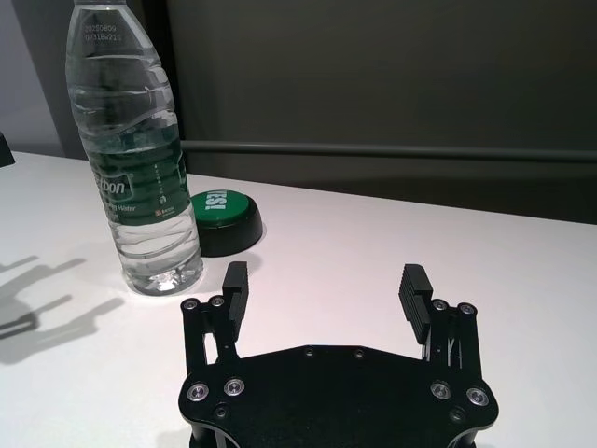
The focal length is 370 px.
Q: How far off is pixel x=576, y=272 from whoever took this picture? In inches, please. No need to be exact. Leave out the unit.
A: 13
Q: How far off is pixel x=59, y=55 from whoever took this picture? In inches, please. No need to be exact. Leave out the unit.
A: 23
Q: How far off is pixel x=222, y=227 from whoever took this picture? In inches, please. No need to be exact. Leave out the unit.
A: 13
